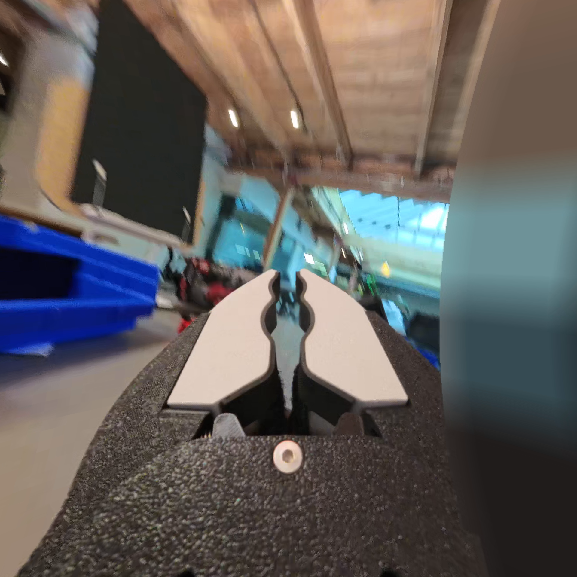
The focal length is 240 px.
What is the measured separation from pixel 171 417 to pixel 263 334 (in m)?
0.04

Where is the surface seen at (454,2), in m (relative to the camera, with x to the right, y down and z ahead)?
(1.378, -2.371, 2.010)

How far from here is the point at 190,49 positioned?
11.186 ft

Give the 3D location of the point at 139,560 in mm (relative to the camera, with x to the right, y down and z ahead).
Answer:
(-23, 43, 38)

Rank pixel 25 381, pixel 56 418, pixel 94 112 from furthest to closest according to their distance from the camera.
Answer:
pixel 94 112 > pixel 25 381 > pixel 56 418

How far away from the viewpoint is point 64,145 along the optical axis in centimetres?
41.9

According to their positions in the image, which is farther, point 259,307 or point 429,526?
point 259,307

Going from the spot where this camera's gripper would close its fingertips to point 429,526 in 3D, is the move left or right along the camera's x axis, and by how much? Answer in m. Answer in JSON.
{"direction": "right", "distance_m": 0.024}

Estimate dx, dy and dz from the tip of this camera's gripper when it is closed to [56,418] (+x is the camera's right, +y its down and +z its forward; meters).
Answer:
(-0.173, 0.106, 0.036)

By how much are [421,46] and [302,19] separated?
1207 millimetres

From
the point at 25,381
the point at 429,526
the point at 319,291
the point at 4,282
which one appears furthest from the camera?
the point at 4,282

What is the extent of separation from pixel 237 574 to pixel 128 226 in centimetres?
59.6

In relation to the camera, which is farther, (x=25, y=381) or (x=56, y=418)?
(x=25, y=381)

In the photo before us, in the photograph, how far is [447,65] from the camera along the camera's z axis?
249.5cm

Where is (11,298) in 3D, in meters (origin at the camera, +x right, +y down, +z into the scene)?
(-0.372, 0.014, 0.325)

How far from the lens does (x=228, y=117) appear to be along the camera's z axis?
15.463ft

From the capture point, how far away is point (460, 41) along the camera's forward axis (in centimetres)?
225.9

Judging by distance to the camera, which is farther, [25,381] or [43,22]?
[43,22]

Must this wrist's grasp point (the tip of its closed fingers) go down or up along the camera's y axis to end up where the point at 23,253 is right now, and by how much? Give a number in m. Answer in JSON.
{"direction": "up", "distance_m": 0.038}

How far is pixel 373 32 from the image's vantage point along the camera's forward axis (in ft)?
7.99

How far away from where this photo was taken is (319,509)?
0.04 meters

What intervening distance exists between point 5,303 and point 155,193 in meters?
0.44

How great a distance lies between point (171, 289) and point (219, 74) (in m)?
3.35

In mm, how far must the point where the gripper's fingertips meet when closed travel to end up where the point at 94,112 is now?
577

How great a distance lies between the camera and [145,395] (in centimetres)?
6.6

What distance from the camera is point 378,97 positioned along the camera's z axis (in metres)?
3.16

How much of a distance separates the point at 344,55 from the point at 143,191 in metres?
3.44
